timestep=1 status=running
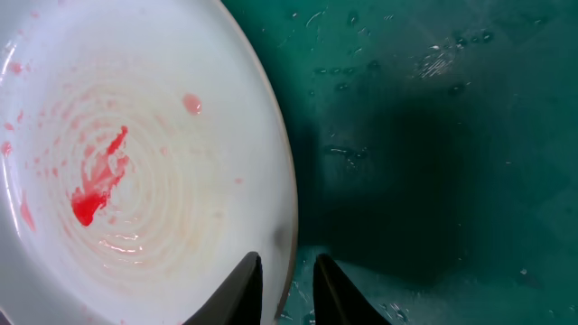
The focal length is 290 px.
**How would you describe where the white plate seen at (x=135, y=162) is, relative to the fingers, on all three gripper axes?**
6.4 centimeters to the left; 1.9 centimeters up; 4.0 centimeters forward.

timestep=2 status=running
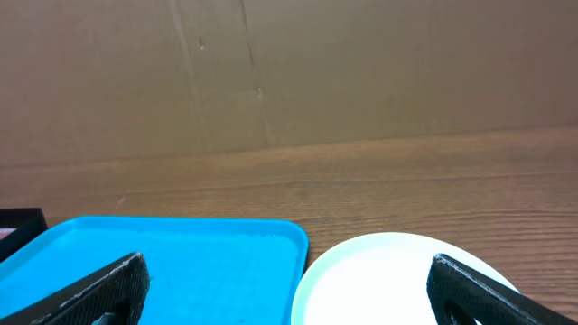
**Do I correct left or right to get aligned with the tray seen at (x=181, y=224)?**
Left.

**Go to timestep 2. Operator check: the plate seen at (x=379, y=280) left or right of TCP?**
Right.

